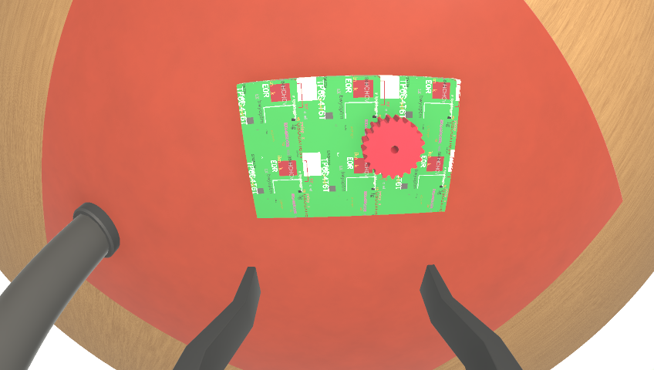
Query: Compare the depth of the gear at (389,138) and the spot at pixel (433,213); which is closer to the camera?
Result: The gear at (389,138) is nearer the lens.
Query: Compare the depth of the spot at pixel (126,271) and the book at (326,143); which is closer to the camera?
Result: The book at (326,143) is nearer the lens.
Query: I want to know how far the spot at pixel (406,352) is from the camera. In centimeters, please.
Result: 42.0 cm, roughly.
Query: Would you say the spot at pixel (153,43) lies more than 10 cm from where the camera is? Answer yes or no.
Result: yes
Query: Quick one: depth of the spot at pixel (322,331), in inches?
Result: Roughly 15.1 in.
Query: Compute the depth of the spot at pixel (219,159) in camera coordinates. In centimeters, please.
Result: Roughly 26.1 cm.
